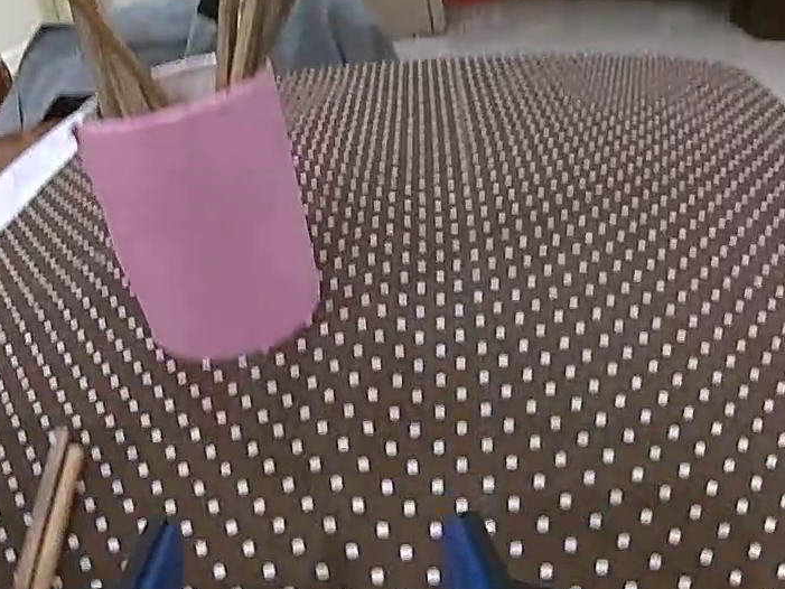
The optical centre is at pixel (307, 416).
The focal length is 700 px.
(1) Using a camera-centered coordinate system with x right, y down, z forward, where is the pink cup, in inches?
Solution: (-1.6, -2.6, 9.9)
